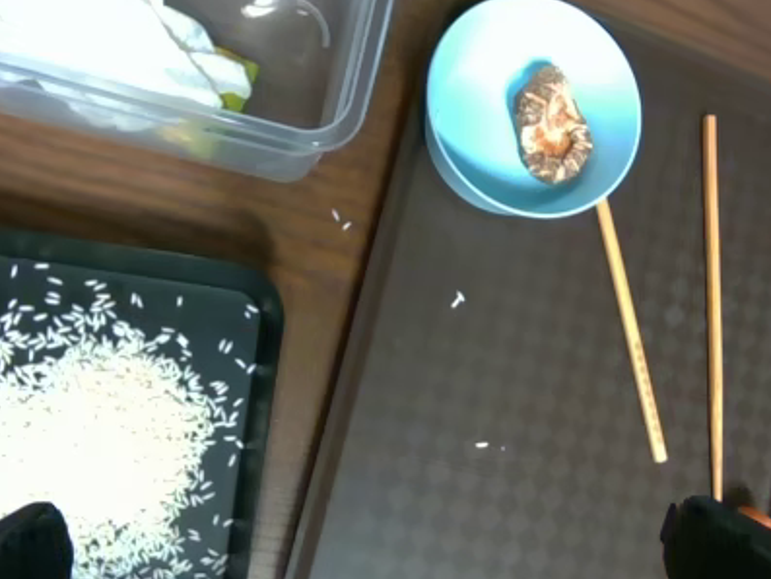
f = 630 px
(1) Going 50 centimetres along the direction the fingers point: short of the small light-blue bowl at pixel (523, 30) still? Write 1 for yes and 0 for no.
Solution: 0
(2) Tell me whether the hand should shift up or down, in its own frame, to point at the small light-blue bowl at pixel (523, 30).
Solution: It's up.
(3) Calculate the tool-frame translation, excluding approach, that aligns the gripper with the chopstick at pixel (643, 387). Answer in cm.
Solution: Aligning the claw with the chopstick at pixel (643, 387) in the gripper's own frame takes 16.6 centimetres to the right and 13.7 centimetres down.
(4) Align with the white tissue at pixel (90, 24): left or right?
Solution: Left for the white tissue at pixel (90, 24).
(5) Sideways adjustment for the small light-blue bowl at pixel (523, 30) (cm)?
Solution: 8.9 centimetres to the right.
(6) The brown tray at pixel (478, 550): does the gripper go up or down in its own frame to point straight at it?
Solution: For pointing at the brown tray at pixel (478, 550), the required vertical shift in the tool frame is down.
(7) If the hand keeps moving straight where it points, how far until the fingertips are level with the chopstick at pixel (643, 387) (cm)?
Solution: 25.0 centimetres forward.
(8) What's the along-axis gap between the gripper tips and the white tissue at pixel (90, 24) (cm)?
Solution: I'd say 24.0 centimetres.
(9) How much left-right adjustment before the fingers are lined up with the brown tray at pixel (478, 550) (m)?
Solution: It comes to 0.061 metres to the right.
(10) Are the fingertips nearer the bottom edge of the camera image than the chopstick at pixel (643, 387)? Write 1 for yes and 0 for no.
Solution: 1.
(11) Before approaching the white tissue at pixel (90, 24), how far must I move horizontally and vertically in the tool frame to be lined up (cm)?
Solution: It's 12.6 centimetres to the left and 6.4 centimetres up.
